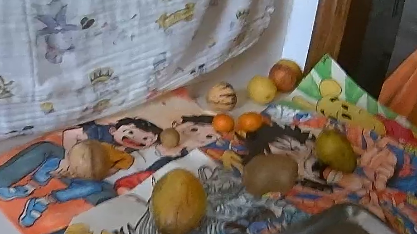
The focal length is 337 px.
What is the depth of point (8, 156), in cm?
38.5
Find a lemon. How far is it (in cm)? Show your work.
Location: (260, 88)
Opposite edges: (250, 80), (272, 100)
Size in the image = sqrt((272 - 250)**2 + (100 - 80)**2) = 30 px
Actual size ~ 5.8 cm
Distance = focal length * actual size / size in the image = 337 * 5.8 / 30 = 65.2 cm
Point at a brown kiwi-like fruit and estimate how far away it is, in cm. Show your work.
Location: (269, 173)
Opposite edges: (270, 154), (270, 193)
Size in the image = 193 - 154 = 39 px
Actual size ~ 4.5 cm
Distance = focal length * actual size / size in the image = 337 * 4.5 / 39 = 38.9 cm
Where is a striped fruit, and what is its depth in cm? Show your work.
Location: (221, 96)
Opposite edges: (205, 98), (236, 96)
Size in the image = sqrt((236 - 205)**2 + (98 - 96)**2) = 31 px
Actual size ~ 5.4 cm
Distance = focal length * actual size / size in the image = 337 * 5.4 / 31 = 58.7 cm
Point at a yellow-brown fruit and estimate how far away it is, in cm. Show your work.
Location: (178, 202)
Opposite edges: (165, 175), (191, 231)
Size in the image = sqrt((191 - 165)**2 + (231 - 175)**2) = 62 px
Actual size ~ 6.0 cm
Distance = focal length * actual size / size in the image = 337 * 6.0 / 62 = 32.6 cm
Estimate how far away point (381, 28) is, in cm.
77.5
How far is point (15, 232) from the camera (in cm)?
29.8
